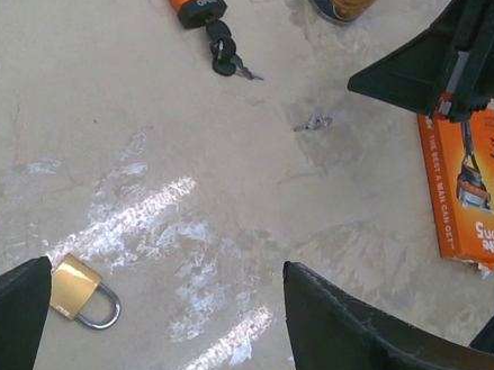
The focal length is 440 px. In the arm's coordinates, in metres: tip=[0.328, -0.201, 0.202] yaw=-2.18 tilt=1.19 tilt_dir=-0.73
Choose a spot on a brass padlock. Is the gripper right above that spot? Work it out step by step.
Brass padlock: pixel (75, 281)
Going straight down, the gripper lands at: (96, 312)
Offset right in the picture: about -0.017 m
Offset up in the picture: about 0.020 m
Picture right, in the arm's axes = (cos(yaw), sin(yaw)) = (cos(-2.18), sin(-2.18)) = (-0.572, -0.820)
Picture up, in the arm's axes = (-sin(yaw), cos(yaw)) = (0.820, -0.572)
Move = offset right * picture right + offset up * picture up = -0.017 * (-0.572, -0.820) + 0.020 * (0.820, -0.572) = (0.026, 0.003) m
Goal = tip + move = (0.328, -0.201) + (0.026, 0.003) = (0.354, -0.198) m
Length of the move = sqrt(0.026^2 + 0.003^2) = 0.026 m
Lined up (within 0.02 m)? 0.026 >= 0.02, so no
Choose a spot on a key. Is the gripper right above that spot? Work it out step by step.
Key: pixel (235, 60)
Going straight down, the gripper lands at: (96, 312)
Offset right in the picture: about 0.111 m
Offset up in the picture: about 0.232 m
Picture right, in the arm's axes = (cos(yaw), sin(yaw)) = (cos(-2.18), sin(-2.18)) = (-0.572, -0.820)
Picture up, in the arm's axes = (-sin(yaw), cos(yaw)) = (0.820, -0.572)
Move = offset right * picture right + offset up * picture up = 0.111 * (-0.572, -0.820) + 0.232 * (0.820, -0.572) = (0.127, -0.224) m
Goal = tip + move = (0.328, -0.201) + (0.127, -0.224) = (0.455, -0.425) m
Length of the move = sqrt(0.127^2 + (-0.224)^2) = 0.257 m
Lined up (within 0.02 m)? 0.257 >= 0.02, so no
